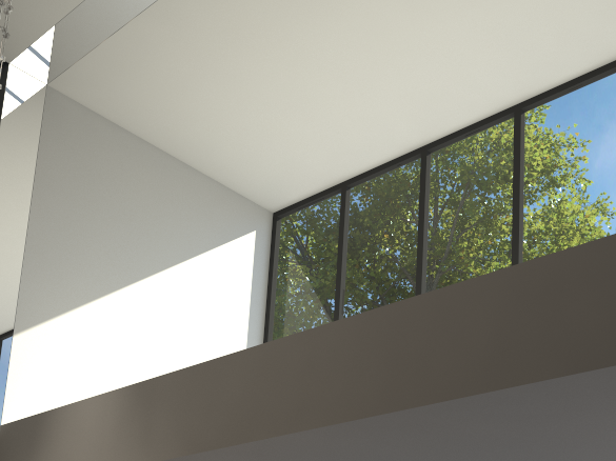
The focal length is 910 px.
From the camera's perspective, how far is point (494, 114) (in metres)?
7.31

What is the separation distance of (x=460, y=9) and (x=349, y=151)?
1773mm

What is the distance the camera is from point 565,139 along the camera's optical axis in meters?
6.75

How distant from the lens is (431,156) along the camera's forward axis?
302 inches

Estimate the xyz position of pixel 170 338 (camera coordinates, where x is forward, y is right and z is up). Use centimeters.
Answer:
(753, -113, -86)

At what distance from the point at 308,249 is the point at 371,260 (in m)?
0.83

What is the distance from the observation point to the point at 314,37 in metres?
6.77

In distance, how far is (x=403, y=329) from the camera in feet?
12.8

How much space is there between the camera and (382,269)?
7564 mm

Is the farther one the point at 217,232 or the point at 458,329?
the point at 217,232

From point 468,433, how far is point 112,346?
12.6ft

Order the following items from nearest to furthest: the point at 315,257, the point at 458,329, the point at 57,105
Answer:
1. the point at 458,329
2. the point at 57,105
3. the point at 315,257

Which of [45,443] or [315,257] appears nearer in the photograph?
[45,443]

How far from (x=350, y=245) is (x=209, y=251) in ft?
4.00

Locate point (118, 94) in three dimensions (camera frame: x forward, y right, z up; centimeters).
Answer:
(751, -141, 96)

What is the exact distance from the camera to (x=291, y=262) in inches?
333

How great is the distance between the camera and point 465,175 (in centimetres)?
732

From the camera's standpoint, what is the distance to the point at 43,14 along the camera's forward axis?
6.82 metres

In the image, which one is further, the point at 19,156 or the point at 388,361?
the point at 19,156

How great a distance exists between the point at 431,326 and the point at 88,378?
3.81 metres

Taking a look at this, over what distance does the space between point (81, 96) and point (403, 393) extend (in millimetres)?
4640

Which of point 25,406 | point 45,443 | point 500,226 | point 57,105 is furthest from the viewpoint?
point 57,105

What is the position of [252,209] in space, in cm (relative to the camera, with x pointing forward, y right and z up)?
(868, -50, 17)
